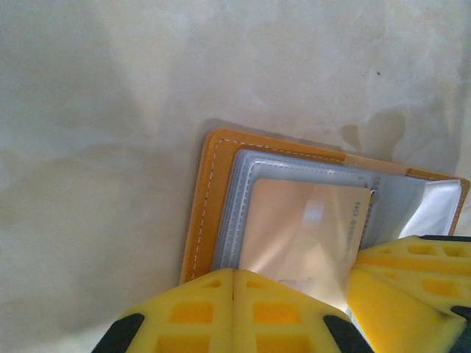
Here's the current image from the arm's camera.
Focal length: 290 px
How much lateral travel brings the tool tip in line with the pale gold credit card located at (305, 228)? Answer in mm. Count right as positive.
25
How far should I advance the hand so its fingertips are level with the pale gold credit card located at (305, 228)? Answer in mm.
14
